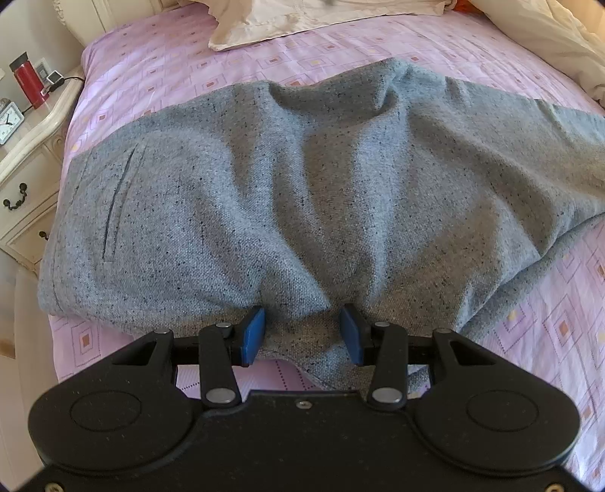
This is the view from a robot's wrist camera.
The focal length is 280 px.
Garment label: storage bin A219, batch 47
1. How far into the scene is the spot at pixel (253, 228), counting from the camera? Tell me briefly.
Approximately 15.2 centimeters.
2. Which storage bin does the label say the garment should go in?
The label says it should go in storage bin A219.
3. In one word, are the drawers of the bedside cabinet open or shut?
Shut
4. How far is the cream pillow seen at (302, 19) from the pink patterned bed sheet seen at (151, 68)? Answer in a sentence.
That's roughly 27.0 centimeters.
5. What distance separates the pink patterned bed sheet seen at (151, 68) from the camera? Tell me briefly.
Close to 35.3 centimeters.
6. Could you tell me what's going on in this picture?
A grey speckled piece of clothing or fabric is spread across a bed with a pink patterned sheet, and a black gripper with blue fingertips reaches in from the bottom. Cream bedding lies along the top. At the left is a pale bedside cabinet with a small clock and a red object on it.
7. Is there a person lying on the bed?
No, nobody is there.
